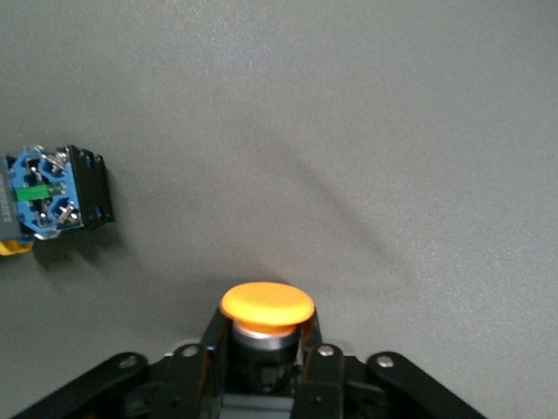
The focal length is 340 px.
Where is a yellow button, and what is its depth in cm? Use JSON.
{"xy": [266, 305], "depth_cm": 13.6}
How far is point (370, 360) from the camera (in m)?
0.11
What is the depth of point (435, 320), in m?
0.17
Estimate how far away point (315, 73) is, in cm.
16.4
